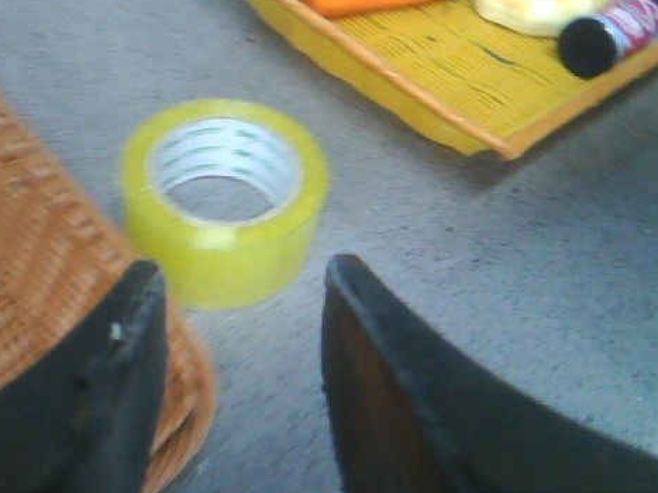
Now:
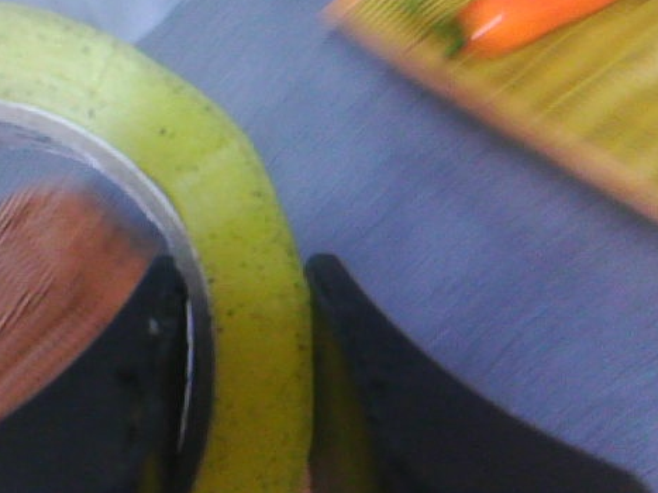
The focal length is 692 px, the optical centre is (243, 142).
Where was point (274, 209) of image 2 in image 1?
moved
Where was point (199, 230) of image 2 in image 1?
moved
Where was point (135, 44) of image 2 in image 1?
out of view
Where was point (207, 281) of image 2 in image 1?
moved
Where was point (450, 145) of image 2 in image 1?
[271, 70]
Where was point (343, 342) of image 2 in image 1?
on the gripper
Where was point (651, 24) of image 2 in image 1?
[445, 23]
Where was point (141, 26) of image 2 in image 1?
out of view
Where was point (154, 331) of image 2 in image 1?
on the gripper
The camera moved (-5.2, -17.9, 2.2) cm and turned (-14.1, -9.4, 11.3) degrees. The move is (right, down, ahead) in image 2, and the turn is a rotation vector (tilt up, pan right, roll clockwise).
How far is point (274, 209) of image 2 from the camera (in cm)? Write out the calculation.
Match in image 1: it moved, so can't triangulate
Depth by eye: about 10.6 cm
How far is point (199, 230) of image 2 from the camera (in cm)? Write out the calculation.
Match in image 1: it moved, so can't triangulate
Depth by eye: about 10.0 cm
